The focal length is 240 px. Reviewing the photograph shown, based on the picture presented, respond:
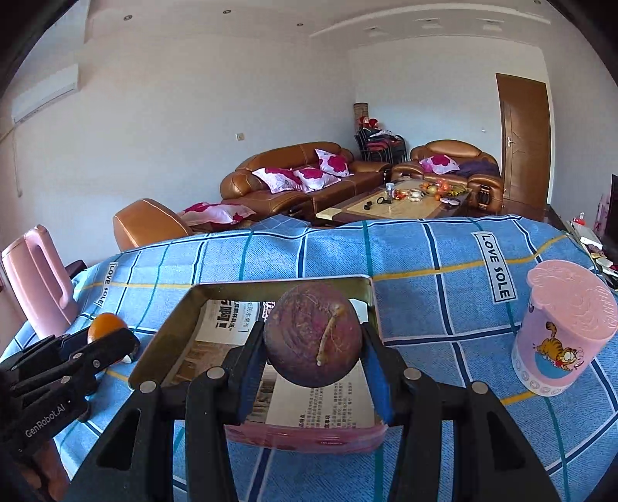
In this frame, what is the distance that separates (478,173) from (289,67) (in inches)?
115.29

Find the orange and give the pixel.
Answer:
[104,324]

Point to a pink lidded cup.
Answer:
(559, 328)

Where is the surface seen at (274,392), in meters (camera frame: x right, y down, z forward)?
(-0.031, 0.105, 0.175)

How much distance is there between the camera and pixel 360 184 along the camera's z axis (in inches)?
102.27

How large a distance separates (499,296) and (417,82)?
14.062ft

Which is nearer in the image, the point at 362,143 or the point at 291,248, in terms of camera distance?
the point at 291,248

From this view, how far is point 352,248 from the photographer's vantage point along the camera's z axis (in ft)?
0.898

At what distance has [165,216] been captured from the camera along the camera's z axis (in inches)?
39.88

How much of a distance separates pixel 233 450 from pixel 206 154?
2.630 m

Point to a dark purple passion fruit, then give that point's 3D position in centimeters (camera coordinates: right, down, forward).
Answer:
[313,335], at (0.1, 2.7, 9.0)

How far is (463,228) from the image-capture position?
0.255 meters

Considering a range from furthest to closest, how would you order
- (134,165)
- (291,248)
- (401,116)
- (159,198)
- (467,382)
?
(401,116) > (159,198) > (134,165) > (291,248) > (467,382)

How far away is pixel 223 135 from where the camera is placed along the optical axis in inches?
87.03

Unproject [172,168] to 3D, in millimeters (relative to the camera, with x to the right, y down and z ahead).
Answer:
(-1384, -965, 1916)

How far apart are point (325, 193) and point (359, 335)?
2251mm

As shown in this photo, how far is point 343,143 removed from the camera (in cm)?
361.9

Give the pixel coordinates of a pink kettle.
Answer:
(37, 278)

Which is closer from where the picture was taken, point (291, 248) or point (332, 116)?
point (291, 248)

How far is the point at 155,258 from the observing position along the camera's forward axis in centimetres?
33.8

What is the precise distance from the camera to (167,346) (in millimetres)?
196
